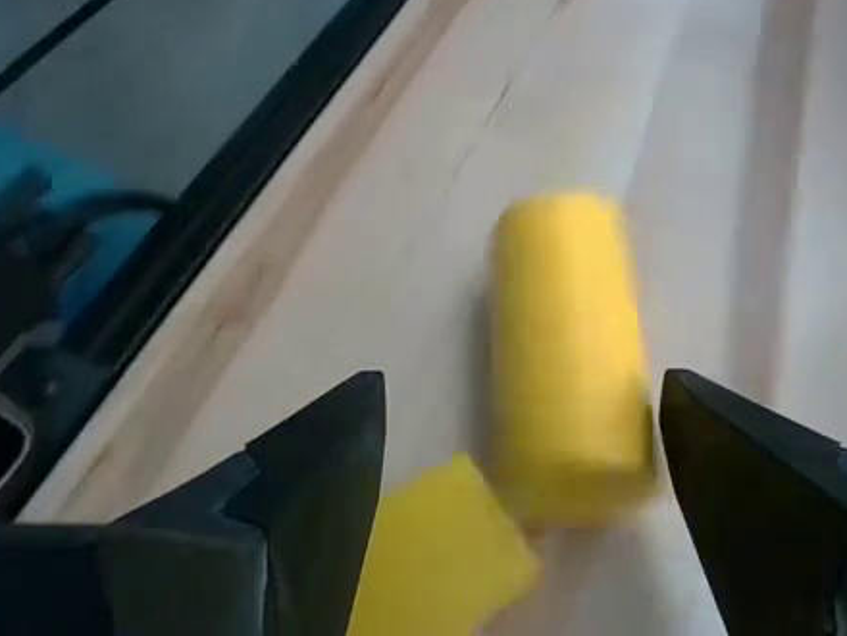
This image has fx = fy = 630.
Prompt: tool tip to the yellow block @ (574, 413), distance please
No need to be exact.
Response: Looks like 0.01 m.

